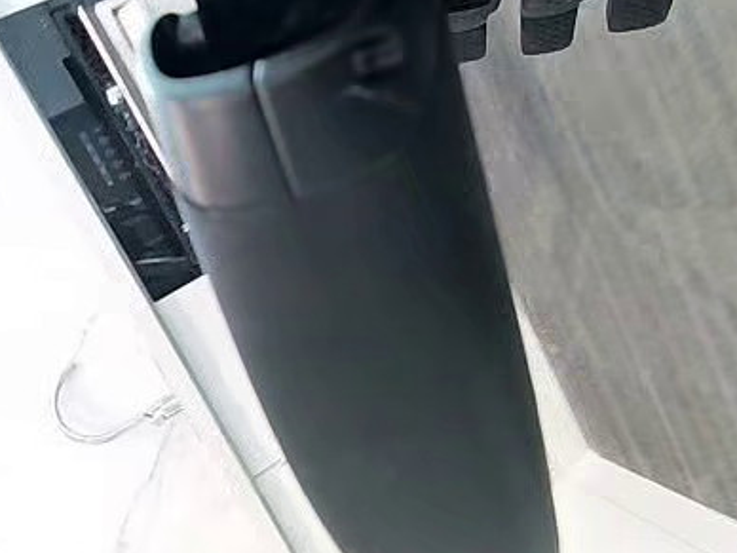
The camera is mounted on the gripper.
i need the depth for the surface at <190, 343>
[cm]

117.8 cm

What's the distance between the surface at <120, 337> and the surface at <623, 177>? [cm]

91.6 cm

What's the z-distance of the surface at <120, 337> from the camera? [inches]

42.9 in

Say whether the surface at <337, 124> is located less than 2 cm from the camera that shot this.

no

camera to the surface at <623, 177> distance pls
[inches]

34.7 in

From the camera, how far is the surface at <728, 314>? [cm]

87.0 cm

